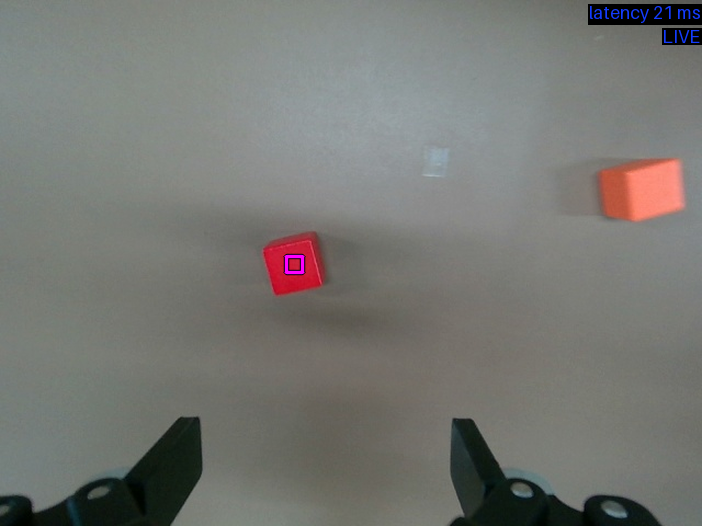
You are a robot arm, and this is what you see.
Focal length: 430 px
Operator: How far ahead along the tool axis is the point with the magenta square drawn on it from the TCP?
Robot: ~24.8 cm
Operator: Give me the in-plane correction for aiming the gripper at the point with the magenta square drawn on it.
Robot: left by 4.7 cm, up by 4.4 cm
